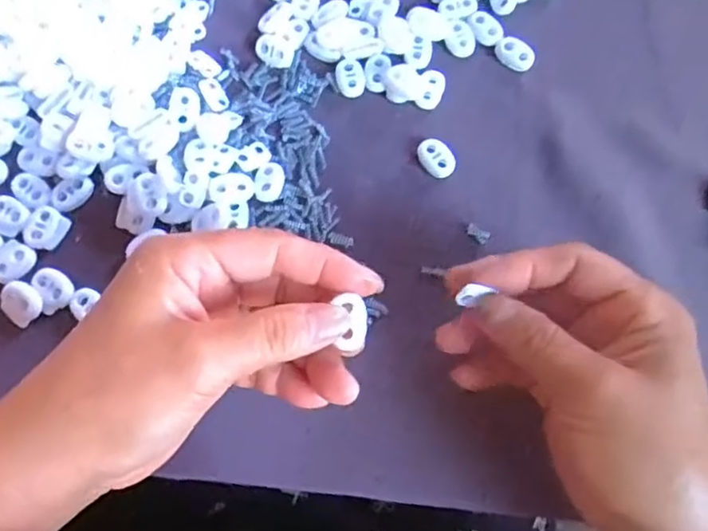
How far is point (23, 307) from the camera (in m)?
0.294
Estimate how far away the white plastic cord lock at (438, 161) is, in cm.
32.5
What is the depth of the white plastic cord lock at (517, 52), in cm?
34.1
